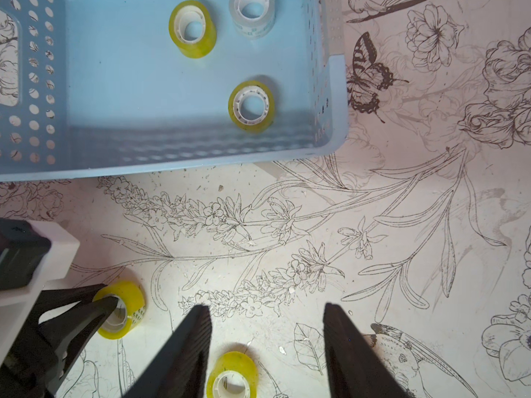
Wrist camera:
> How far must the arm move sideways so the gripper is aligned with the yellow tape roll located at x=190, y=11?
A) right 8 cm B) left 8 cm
B)
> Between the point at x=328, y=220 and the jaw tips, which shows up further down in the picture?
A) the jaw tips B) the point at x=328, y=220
A)
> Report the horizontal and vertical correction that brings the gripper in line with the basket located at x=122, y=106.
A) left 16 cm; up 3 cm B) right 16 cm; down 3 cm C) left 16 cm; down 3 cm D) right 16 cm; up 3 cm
A)
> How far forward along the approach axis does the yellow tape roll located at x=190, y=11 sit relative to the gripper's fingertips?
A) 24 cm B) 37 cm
A)
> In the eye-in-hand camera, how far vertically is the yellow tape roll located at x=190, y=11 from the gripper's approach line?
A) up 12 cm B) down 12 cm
A)
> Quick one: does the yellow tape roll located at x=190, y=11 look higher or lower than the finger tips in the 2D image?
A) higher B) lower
A)
